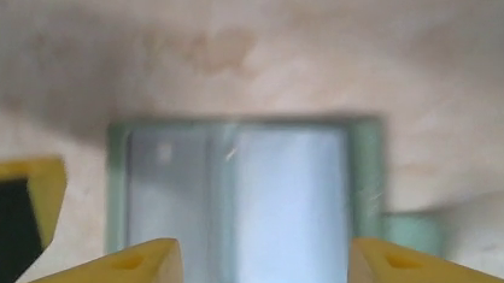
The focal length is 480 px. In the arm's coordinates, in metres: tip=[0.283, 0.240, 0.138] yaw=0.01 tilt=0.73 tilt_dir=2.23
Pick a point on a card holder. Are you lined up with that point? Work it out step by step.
Card holder: pixel (262, 210)
Going straight down, the gripper lands at: (403, 191)
Offset right in the image ≈ -0.070 m
Offset up in the image ≈ -0.013 m
Image right, in the arm's axes = (cos(yaw), sin(yaw)) = (cos(0.01), sin(0.01)) = (1.000, 0.010)
Image up, in the arm's axes = (-sin(yaw), cos(yaw)) = (-0.010, 1.000)
Move = offset right × image right + offset up × image up = -0.070 × (1.000, 0.010) + (-0.013) × (-0.010, 1.000) = (-0.070, -0.014) m
New position = tip + move = (0.283, 0.240) + (-0.070, -0.014) = (0.213, 0.226) m
Length of the move = √((-0.070)² + (-0.014)²) = 0.071 m
Lined up (within 0.02 m)? 0.071 ≥ 0.02, so no
